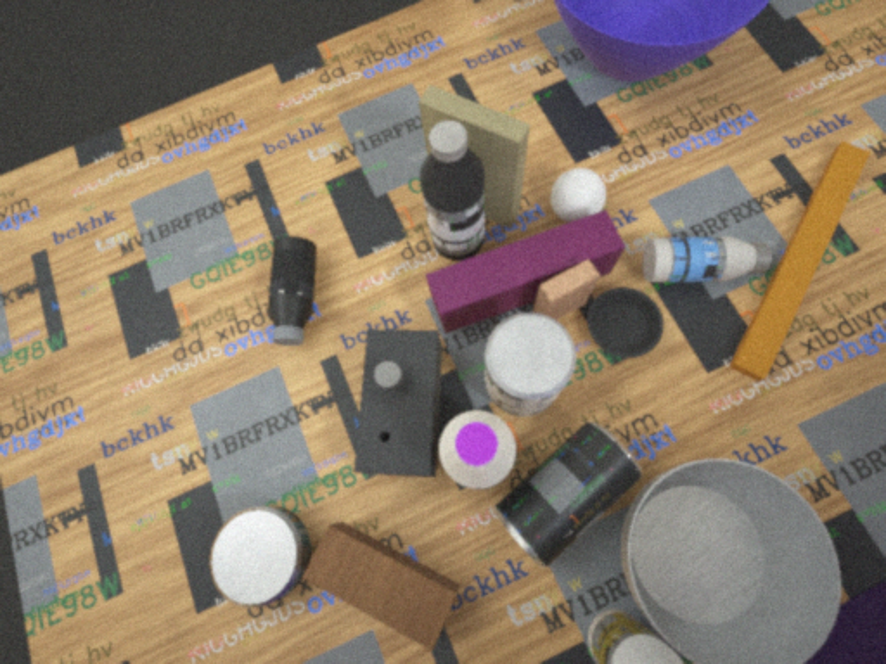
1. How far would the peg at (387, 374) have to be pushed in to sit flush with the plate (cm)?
1.9
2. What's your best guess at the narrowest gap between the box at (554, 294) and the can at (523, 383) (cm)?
2.3
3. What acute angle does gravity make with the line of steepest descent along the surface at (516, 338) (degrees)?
90
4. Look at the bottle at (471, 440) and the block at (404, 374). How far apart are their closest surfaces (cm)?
1.1
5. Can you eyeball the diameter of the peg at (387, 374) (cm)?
2.4
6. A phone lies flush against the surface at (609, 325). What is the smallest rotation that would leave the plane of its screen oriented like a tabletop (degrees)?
0
